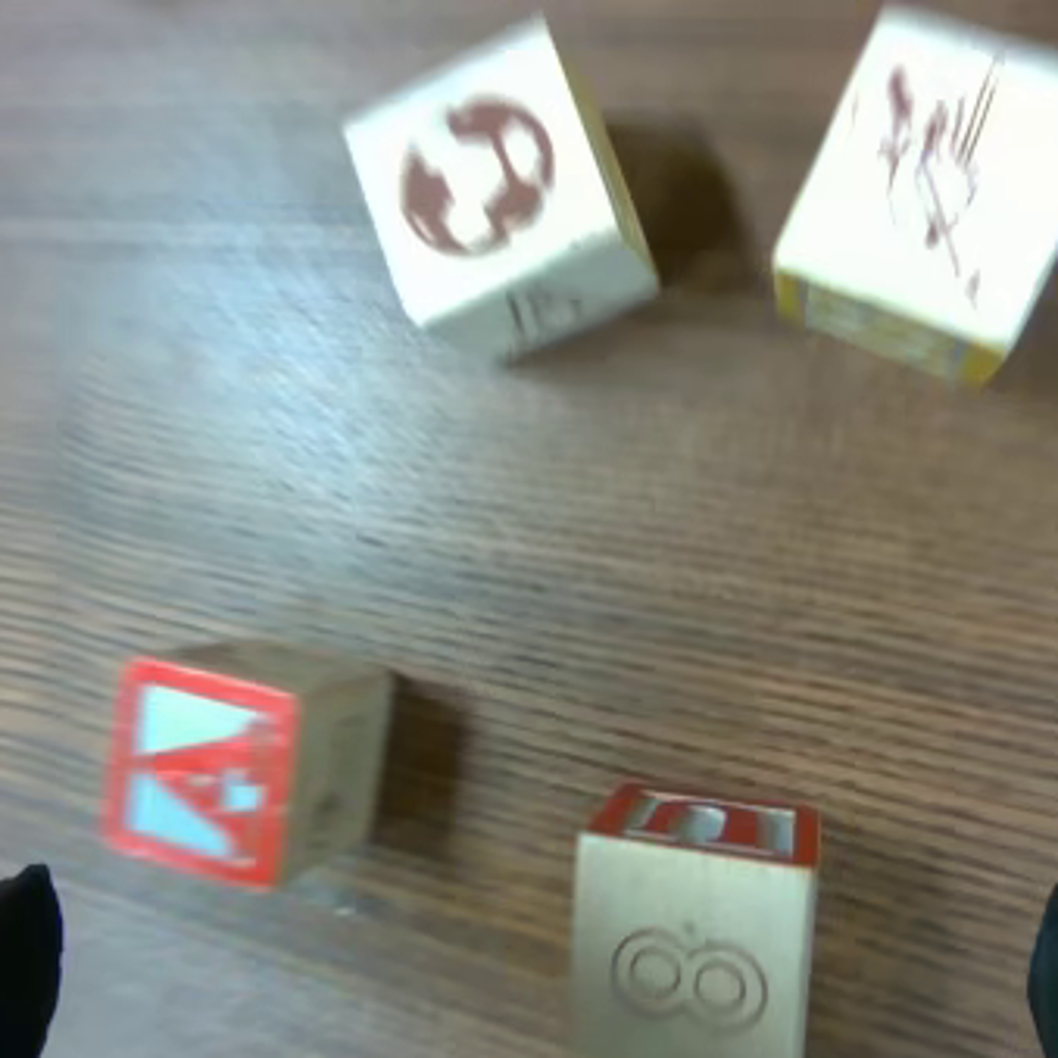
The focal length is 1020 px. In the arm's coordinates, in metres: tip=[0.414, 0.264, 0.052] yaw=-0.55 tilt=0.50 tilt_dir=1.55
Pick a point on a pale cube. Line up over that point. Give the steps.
Pale cube: pixel (697, 940)
Where the gripper would land: (615, 838)
Error right in the image ~ 0.011 m
Error up in the image ~ -0.012 m
Image right, in the arm's axes = (cos(yaw), sin(yaw)) = (cos(-0.55), sin(-0.55)) = (0.853, -0.523)
Image up, in the arm's axes = (-sin(yaw), cos(yaw)) = (0.523, 0.853)
Move = error right * image right + error up * image up = 0.011 * (0.853, -0.523) + (-0.012) * (0.523, 0.853) = (0.003, -0.016) m
Goal = tip + move = (0.414, 0.264) + (0.003, -0.016) = (0.417, 0.248) m
Distance to move = sqrt(0.003**2 + (-0.016)**2) = 0.016 m
Lined up already (within 0.02 m)? 0.016 < 0.02, so yes
